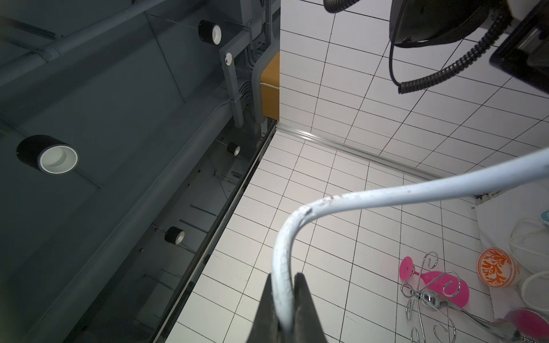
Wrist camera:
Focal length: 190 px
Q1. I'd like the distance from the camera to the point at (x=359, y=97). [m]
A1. 0.677 m

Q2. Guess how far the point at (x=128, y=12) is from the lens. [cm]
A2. 101.3 cm

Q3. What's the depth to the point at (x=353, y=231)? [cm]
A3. 70.8 cm

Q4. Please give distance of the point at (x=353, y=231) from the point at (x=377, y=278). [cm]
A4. 15.2 cm

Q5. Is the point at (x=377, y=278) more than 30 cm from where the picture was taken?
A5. Yes

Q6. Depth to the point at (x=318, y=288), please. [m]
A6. 0.620 m

